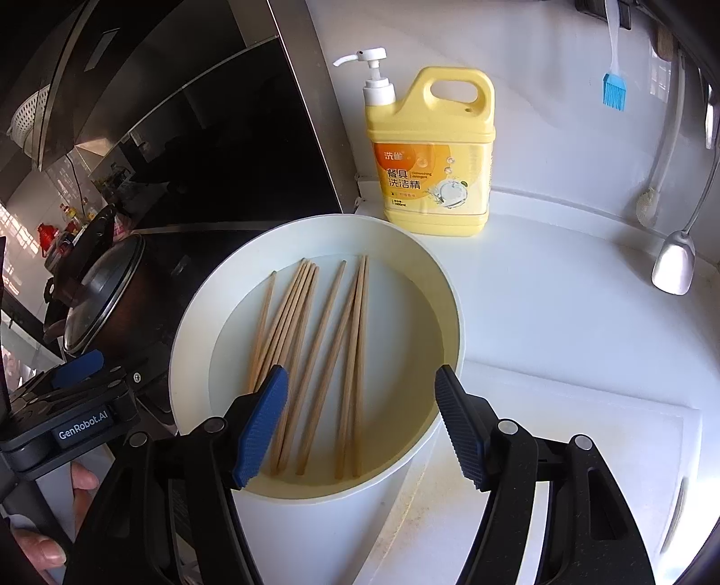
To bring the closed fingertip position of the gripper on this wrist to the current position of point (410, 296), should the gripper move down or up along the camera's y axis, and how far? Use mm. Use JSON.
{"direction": "up", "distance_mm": 48}

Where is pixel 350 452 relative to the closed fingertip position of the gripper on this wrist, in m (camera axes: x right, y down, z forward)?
(-0.011, 0.088, 0.085)

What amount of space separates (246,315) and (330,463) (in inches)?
7.92

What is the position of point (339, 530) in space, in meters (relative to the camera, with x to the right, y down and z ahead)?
(-0.021, 0.202, 0.190)

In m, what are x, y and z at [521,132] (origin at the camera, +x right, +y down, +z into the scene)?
(0.203, -0.221, 0.256)

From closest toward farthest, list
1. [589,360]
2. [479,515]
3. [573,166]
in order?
[479,515] → [589,360] → [573,166]

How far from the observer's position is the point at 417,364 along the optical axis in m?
0.246

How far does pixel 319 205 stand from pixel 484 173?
237 millimetres

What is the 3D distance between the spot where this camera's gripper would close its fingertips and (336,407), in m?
0.124

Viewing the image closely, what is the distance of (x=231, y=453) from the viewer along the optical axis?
6.6 centimetres

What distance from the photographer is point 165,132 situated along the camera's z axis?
12.51 inches

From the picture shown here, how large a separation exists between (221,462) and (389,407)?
185 millimetres

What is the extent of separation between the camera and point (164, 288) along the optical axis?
28.8cm

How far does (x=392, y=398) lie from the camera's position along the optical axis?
0.234 m

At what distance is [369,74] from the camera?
26.0 cm

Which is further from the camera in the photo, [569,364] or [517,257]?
[517,257]

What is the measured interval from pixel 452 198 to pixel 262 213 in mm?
318

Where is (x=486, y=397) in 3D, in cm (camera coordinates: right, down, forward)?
(11.4, 8.2, 22.5)

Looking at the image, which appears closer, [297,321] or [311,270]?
[297,321]

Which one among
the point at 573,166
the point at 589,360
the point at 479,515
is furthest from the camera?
the point at 573,166

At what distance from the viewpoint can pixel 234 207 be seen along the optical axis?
17.55 inches

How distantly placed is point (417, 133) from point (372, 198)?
7.69 inches

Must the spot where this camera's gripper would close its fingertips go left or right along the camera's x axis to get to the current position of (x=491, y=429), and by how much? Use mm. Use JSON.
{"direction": "right", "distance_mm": 39}

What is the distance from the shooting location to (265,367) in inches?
10.64

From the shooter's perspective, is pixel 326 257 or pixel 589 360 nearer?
pixel 589 360

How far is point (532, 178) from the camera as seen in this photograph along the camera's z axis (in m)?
0.302

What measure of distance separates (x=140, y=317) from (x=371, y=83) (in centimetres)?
35.7
